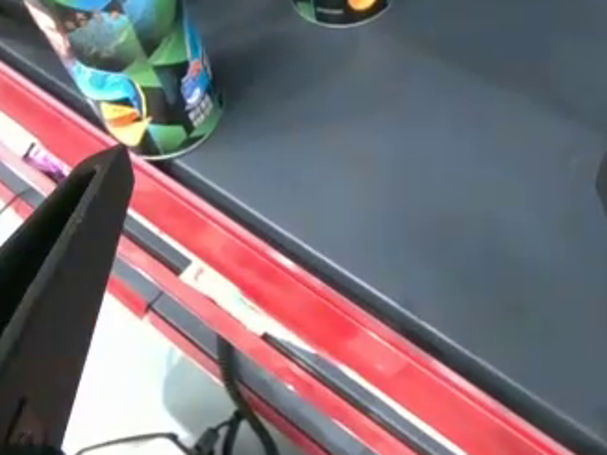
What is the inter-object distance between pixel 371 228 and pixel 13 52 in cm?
25.7

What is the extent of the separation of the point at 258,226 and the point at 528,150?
134 mm

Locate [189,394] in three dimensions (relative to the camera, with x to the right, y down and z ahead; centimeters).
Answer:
(-21.3, 31.7, 117.2)

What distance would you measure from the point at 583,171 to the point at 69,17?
23.1cm

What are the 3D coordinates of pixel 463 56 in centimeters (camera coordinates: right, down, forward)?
(8.7, -9.2, 31.6)

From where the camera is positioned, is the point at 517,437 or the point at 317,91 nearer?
the point at 517,437

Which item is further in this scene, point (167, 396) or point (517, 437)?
point (167, 396)

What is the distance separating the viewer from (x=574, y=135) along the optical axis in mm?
285

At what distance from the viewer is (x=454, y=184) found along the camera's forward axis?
0.282 m

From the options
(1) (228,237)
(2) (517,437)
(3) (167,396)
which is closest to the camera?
(2) (517,437)

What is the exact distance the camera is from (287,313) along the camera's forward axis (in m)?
0.300

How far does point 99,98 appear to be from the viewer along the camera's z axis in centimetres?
27.7

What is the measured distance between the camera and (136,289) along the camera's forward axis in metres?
1.208

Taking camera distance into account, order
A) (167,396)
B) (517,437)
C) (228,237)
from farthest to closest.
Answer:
1. (167,396)
2. (228,237)
3. (517,437)

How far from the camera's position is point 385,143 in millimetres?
298

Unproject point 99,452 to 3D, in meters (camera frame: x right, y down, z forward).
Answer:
(-0.374, 0.413, 1.146)

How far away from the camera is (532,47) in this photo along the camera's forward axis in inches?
12.31

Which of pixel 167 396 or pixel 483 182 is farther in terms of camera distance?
pixel 167 396

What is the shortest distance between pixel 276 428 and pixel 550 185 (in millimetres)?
914

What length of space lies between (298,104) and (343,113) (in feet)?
0.081

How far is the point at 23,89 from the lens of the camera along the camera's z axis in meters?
0.365

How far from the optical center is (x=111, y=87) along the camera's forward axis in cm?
26.6

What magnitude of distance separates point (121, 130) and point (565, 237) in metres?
0.214
